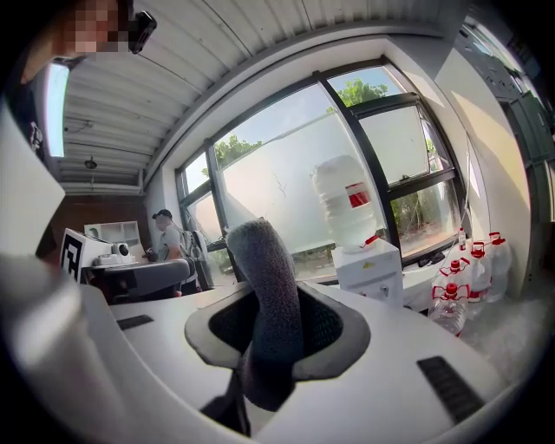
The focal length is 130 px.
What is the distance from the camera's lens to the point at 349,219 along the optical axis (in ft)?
1.825

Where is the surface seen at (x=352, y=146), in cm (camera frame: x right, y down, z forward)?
(69.7, -68.3, 104.7)

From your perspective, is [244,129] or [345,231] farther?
[244,129]

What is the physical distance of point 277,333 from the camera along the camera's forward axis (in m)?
0.071

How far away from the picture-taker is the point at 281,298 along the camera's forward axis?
74mm

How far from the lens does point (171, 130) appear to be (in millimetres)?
1431

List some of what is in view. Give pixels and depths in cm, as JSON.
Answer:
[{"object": "dark grey cloth", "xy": [265, 278], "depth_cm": 7.2}]

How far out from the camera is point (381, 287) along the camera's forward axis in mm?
487

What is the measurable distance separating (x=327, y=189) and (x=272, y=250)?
597mm

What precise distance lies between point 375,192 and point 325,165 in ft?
2.388

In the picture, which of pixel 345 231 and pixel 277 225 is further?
pixel 277 225

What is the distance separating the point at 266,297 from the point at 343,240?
617mm

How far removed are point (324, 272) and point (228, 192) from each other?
4.905 feet

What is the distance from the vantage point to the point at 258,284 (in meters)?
0.072

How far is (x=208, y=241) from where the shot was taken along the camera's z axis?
191.9 cm

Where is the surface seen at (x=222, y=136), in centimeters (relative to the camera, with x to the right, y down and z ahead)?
(-79.4, -118.4, 160.8)

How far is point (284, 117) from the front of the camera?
4.144ft
